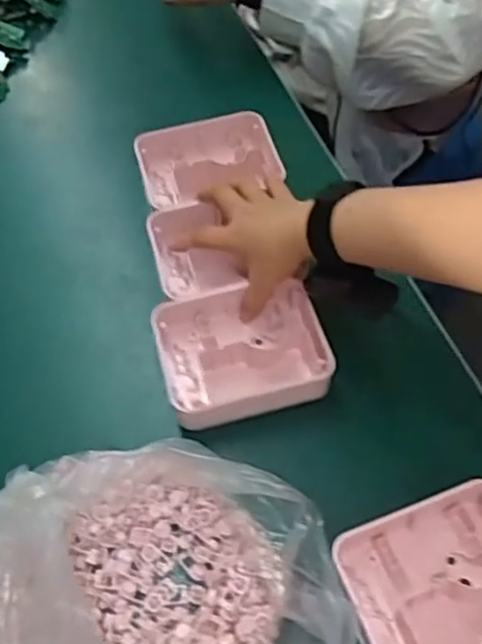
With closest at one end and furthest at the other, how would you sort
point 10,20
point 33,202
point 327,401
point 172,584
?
point 172,584
point 327,401
point 33,202
point 10,20

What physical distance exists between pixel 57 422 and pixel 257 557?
0.234m

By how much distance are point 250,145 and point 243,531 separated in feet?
1.184

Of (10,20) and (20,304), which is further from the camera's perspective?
(10,20)

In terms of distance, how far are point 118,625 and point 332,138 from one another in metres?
0.667

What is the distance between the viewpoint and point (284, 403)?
538 mm

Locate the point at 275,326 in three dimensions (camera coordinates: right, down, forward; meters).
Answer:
(0.029, 0.003, 0.574)

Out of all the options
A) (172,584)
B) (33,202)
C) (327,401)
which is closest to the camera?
(172,584)

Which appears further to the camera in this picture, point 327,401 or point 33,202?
point 33,202

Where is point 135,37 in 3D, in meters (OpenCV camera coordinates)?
(-0.124, -0.335, 0.795)

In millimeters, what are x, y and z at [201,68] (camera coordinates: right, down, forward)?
(-45, -286, 762)

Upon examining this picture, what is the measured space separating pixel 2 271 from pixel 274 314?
0.258 metres

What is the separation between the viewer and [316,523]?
42.2 centimetres

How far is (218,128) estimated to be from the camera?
0.668m

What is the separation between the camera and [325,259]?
0.487 m

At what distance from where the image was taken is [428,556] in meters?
0.486

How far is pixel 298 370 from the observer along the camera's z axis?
21.93 inches

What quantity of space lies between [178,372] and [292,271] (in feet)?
0.411

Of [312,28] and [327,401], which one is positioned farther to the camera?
[312,28]

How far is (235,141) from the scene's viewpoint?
670mm

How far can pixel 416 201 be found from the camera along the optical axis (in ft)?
1.459

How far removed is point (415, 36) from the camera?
67.2 centimetres

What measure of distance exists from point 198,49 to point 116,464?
0.499 metres
